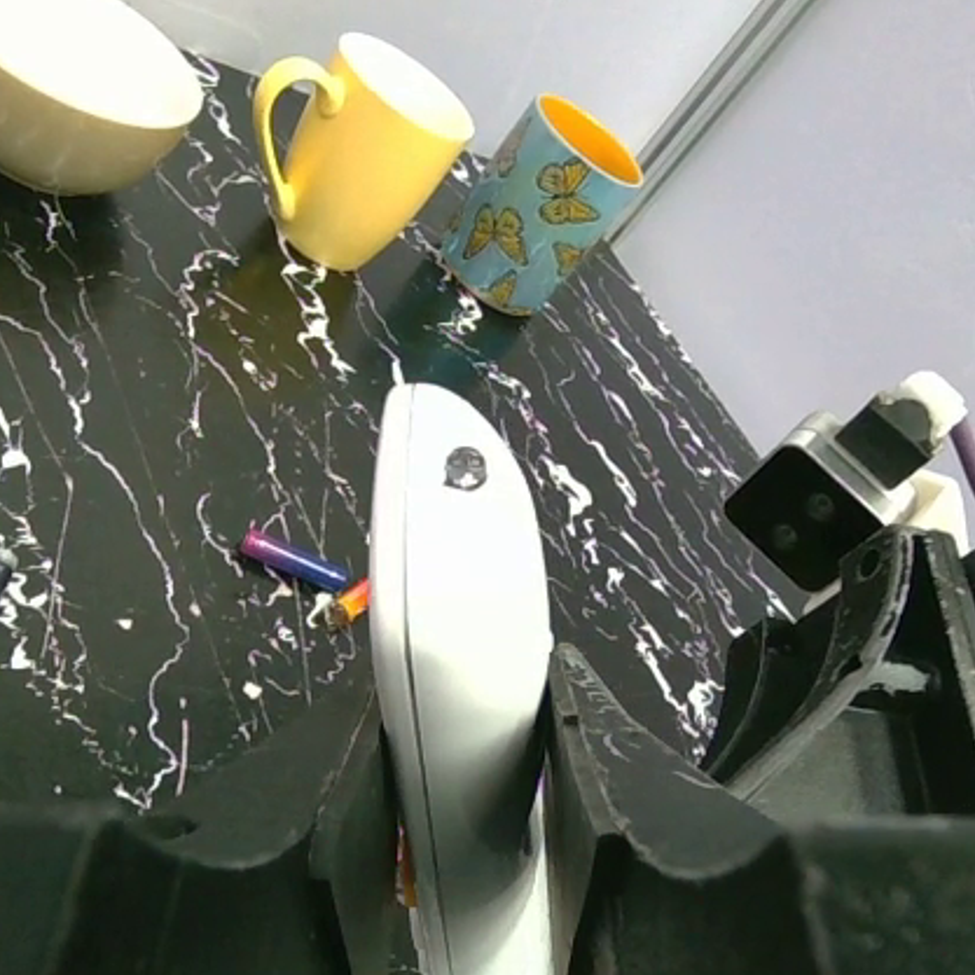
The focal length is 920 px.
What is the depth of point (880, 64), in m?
0.709
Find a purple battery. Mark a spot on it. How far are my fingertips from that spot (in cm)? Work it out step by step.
Where the fingertips would meet: at (471, 667), depth ≈ 14.9 cm
Purple battery: at (258, 545), depth ≈ 35.3 cm
Ahead = object depth - fingertip depth = 35.3 - 14.9 = 20.4 cm
Right of the fingertips ≈ -8.5 cm
Down from the fingertips ≈ -2.0 cm
Distance = √(ahead² + right² + down²) = √(20.4² + (-8.5)² + (-2.0)²) = 22.2 cm
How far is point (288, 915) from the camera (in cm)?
6.0
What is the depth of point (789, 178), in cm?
76.7
